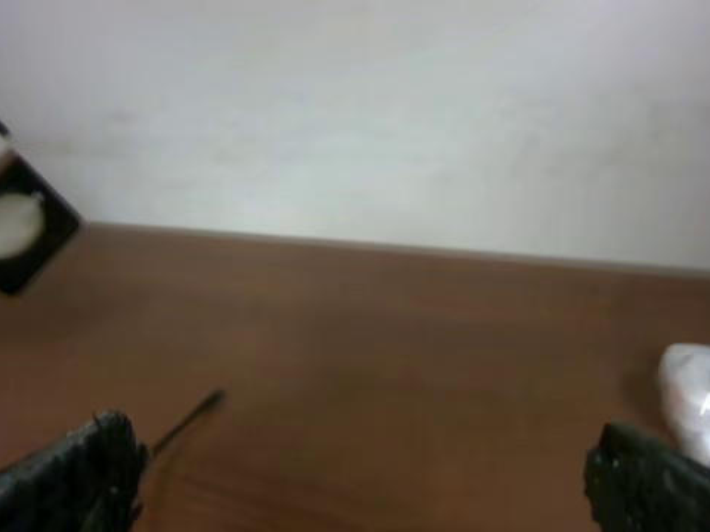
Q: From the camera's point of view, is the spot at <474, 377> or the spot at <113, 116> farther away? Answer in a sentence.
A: Comparing the spot at <474, 377> and the spot at <113, 116>, the more distant object is the spot at <113, 116>.
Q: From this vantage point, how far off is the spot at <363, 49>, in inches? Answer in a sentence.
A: The spot at <363, 49> lies at roughly 21.6 inches from the camera.
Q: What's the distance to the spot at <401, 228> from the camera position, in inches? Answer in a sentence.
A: Judging by eye, the spot at <401, 228> is 25.5 inches from the camera.
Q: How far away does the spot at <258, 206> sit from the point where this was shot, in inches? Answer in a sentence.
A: The estimated depth of the spot at <258, 206> from the camera is 27.4 inches.
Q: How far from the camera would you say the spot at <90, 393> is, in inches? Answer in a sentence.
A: The depth of the spot at <90, 393> is 17.6 inches.
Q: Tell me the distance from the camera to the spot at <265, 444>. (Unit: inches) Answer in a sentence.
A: The camera is separated from the spot at <265, 444> by 15.0 inches.
